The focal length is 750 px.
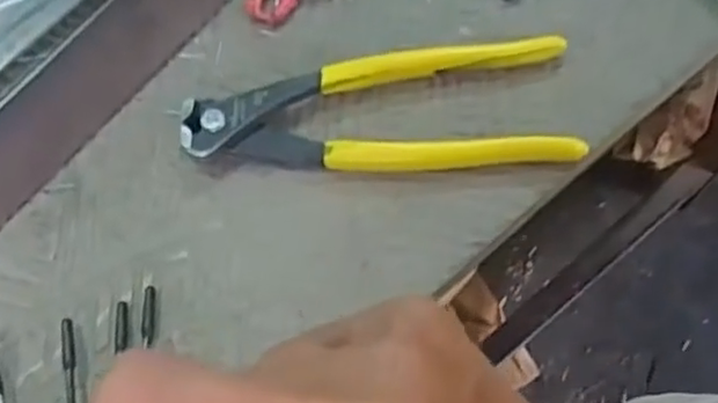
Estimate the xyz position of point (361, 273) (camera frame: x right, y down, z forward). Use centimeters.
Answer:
(0.1, 2.9, 29.9)

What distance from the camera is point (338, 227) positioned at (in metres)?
0.307

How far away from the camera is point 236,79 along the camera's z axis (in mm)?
344

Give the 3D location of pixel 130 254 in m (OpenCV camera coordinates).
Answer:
(-0.094, 0.022, 0.309)

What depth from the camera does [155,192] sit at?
320mm

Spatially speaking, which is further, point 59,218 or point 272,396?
point 59,218

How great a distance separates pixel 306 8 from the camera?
1.162 feet

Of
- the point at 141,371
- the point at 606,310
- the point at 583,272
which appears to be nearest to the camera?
the point at 141,371

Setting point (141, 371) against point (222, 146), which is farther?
point (222, 146)

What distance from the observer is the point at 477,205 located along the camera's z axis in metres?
0.304

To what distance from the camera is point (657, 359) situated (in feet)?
3.571

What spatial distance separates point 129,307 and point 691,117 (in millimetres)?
910

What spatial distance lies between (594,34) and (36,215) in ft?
0.845

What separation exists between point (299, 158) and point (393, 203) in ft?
0.147

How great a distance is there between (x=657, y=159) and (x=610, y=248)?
142mm

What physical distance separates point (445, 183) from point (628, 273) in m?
0.902

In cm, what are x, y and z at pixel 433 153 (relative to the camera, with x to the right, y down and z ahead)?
(3.1, -2.0, 30.9)

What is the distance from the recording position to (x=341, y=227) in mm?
308

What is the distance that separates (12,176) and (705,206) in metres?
1.127

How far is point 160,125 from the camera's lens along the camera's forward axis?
334mm

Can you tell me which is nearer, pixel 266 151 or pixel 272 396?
pixel 272 396

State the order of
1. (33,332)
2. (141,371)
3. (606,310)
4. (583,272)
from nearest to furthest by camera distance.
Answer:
(141,371) → (33,332) → (583,272) → (606,310)

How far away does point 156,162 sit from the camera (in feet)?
1.071
